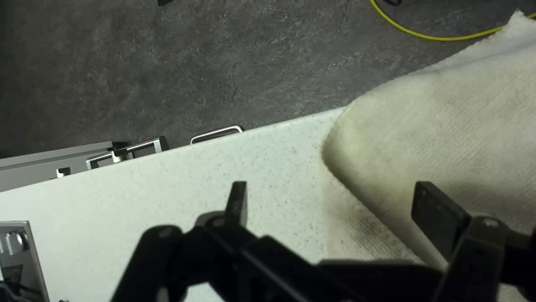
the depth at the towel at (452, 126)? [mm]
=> 167 mm.
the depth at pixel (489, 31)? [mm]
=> 851 mm.
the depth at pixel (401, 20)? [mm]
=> 975 mm.
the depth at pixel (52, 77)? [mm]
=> 2676 mm.
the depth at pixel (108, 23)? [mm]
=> 2041 mm.
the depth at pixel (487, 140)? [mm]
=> 159 mm.
